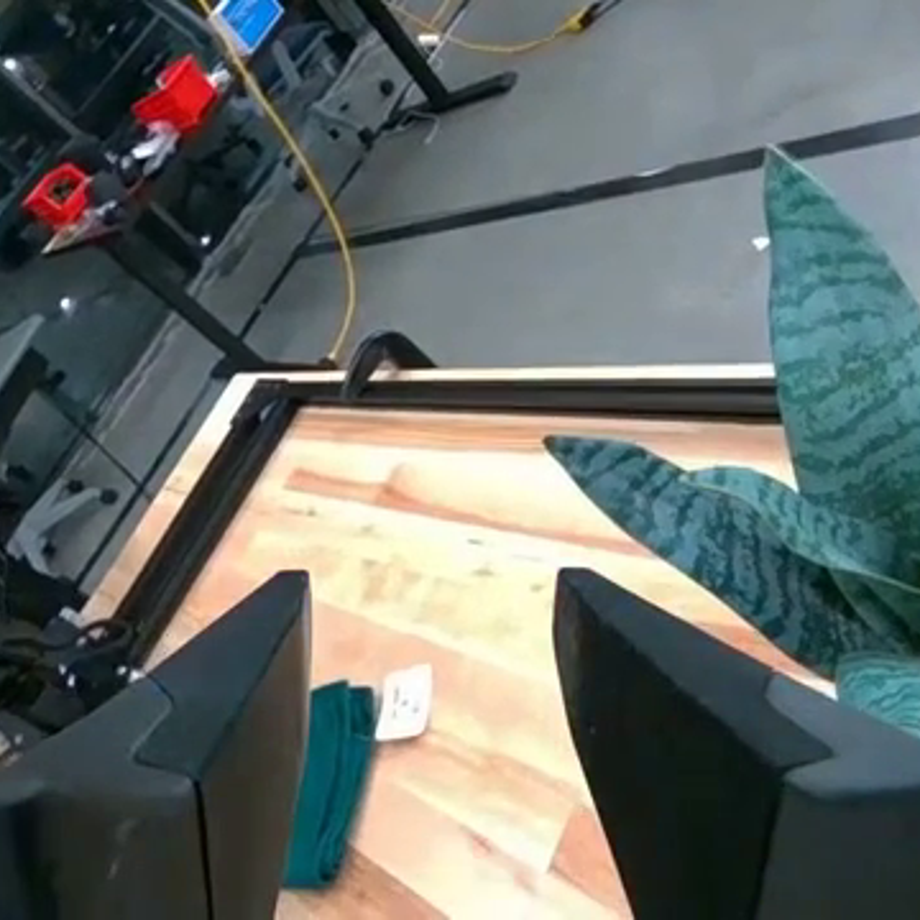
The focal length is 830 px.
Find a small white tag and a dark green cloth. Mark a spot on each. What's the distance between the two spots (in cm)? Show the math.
Small white tag: at (410, 686), depth ≈ 54.4 cm
Dark green cloth: at (341, 704), depth ≈ 54.8 cm
Difference across the image ≈ 4.7 cm
Depth difference = 54.8 − 54.4 = 0.4 cm
Straight-line distance = √(difference across the image² + depth difference²) = √(4.7² + 0.4²) = 4.7 cm
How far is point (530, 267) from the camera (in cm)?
234.5
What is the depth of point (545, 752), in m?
0.45
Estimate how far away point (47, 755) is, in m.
0.06
